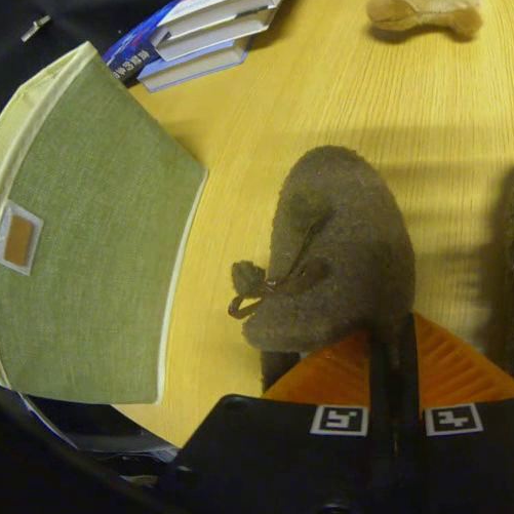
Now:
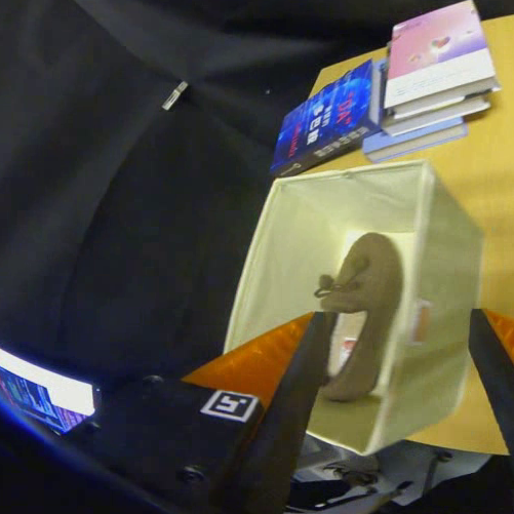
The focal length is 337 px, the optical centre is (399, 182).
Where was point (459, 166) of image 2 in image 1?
[216, 96]
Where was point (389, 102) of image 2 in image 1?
[166, 21]
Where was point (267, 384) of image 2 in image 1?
on the gripper
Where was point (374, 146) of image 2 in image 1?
[149, 71]
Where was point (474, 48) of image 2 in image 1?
out of view
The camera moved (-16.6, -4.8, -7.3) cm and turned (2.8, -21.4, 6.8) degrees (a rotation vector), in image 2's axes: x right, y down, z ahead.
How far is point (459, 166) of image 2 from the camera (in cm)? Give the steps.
Same point in image 1: (216, 96)
Lens distortion: too large to triangulate
Depth by eye ≈ 47.6 cm
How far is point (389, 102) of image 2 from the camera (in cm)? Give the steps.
Same point in image 1: (166, 21)
Lens distortion: too large to triangulate
Depth by eye ≈ 45.4 cm
